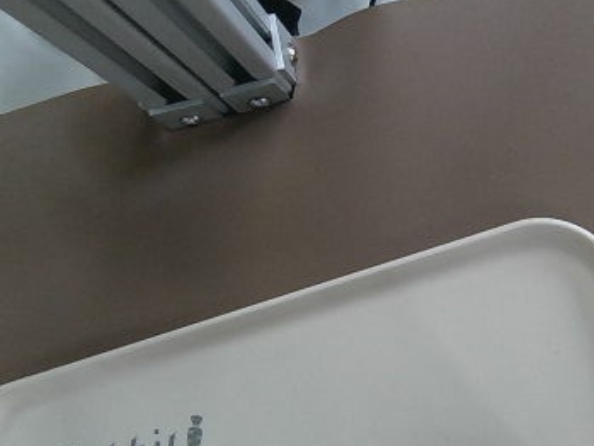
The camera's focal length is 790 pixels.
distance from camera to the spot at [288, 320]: 349 mm
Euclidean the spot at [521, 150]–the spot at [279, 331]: 132 mm
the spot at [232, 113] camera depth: 375 mm
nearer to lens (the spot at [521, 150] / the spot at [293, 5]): the spot at [521, 150]
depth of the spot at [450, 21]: 353 mm
